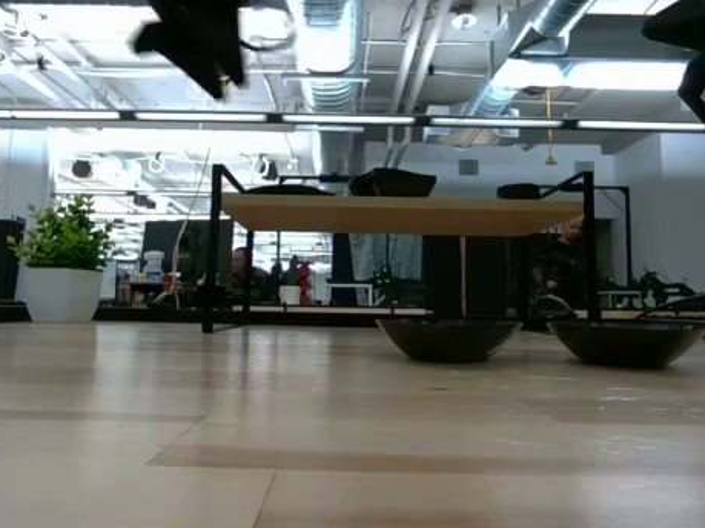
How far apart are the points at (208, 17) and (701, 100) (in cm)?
42.1
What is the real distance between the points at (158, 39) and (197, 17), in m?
0.083
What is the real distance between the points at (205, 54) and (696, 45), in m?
0.398
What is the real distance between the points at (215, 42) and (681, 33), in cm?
35.1
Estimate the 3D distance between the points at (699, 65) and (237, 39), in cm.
39.4
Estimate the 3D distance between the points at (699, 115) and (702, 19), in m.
0.111
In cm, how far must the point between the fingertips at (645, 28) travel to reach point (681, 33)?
2.3
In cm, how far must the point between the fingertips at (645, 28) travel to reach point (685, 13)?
2.4
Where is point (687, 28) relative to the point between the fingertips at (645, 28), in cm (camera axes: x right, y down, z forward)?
2.2, 0.5, -1.2
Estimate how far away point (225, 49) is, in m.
0.423
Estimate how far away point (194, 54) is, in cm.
46.3
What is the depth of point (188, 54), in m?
0.460
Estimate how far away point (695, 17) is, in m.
0.343
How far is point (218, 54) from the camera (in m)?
0.420
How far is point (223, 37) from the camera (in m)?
0.422
